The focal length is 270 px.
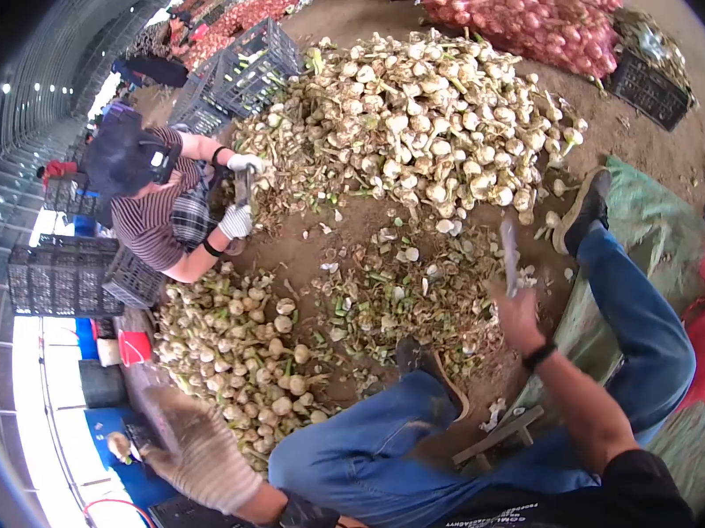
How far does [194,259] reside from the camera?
75.9cm

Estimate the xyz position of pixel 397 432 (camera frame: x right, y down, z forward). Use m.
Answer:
(0.070, 0.278, 0.379)

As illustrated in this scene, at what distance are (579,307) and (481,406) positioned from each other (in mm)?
359

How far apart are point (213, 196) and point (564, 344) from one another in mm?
1435

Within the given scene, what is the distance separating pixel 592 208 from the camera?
44.0 centimetres

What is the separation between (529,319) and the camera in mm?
373

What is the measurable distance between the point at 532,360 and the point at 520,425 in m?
0.325

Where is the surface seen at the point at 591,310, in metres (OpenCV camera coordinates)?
(0.602, 0.114, 0.479)

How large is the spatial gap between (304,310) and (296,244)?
0.703 feet

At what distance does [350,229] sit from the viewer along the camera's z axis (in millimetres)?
784

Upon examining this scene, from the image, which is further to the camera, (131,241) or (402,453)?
(131,241)

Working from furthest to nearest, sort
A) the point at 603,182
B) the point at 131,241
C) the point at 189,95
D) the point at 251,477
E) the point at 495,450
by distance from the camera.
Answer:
the point at 189,95
the point at 131,241
the point at 495,450
the point at 603,182
the point at 251,477

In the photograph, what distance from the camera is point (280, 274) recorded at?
88.2 cm

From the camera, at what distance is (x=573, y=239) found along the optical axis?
1.616 feet

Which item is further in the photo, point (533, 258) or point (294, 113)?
point (294, 113)

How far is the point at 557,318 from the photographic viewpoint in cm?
52.4

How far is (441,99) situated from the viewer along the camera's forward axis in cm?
50.7

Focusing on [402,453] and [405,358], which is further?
[405,358]

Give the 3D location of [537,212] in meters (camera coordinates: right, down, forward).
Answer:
(0.475, -0.138, 0.573)

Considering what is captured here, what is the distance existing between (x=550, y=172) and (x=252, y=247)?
3.279 ft

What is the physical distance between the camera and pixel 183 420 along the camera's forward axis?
223 millimetres

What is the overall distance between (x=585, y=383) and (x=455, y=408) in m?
0.331

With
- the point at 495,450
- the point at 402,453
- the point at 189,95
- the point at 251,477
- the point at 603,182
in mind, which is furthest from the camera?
the point at 189,95
